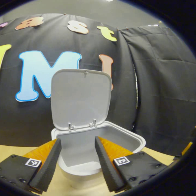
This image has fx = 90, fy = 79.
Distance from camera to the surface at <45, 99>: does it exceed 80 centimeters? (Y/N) N
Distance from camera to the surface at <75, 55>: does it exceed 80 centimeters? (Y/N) N
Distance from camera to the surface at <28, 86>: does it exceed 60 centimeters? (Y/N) N
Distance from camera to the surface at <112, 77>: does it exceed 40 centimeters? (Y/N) Y
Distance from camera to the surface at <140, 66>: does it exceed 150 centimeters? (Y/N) N
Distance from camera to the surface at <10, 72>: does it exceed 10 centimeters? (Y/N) Y
